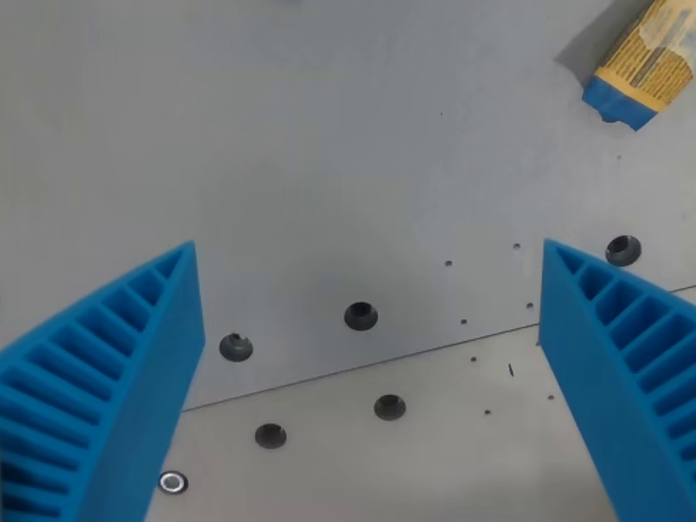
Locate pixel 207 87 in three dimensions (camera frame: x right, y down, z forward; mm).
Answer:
(-66, -82, 409)

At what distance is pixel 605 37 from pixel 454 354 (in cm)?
18.2

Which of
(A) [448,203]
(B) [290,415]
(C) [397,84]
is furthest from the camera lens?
(B) [290,415]

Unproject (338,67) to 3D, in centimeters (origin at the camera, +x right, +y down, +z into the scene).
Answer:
(-0.4, -9.1, 40.5)

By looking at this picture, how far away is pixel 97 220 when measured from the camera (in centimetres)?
43.9

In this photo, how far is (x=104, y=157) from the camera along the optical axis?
0.425 m

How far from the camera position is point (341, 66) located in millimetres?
405

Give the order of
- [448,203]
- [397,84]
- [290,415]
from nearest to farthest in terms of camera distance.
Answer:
[397,84] → [448,203] → [290,415]

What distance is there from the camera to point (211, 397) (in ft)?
1.593

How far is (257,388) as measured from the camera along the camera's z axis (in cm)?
48.3

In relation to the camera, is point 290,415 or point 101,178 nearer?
point 101,178

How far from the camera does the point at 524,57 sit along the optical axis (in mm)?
403

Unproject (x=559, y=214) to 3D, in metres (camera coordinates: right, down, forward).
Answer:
(0.108, -0.024, 0.438)

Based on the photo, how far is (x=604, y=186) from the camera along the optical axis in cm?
43.1

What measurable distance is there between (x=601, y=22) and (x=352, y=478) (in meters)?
0.288

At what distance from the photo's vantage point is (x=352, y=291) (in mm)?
457

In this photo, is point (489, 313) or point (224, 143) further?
point (489, 313)

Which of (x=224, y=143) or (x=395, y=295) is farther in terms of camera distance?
(x=395, y=295)

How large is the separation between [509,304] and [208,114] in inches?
7.29

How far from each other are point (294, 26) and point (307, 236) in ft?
0.347

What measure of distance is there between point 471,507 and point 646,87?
27.1cm

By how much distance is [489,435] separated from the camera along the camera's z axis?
49.6 cm

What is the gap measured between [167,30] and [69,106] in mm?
61
